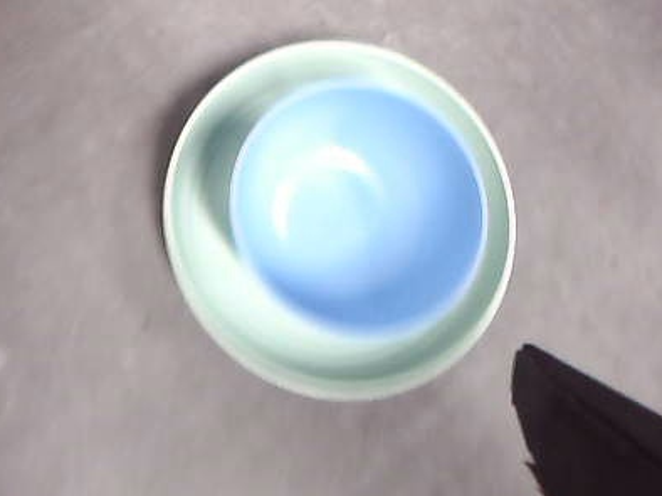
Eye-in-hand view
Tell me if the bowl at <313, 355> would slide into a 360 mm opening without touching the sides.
Yes
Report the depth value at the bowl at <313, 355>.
It's 414 mm away.
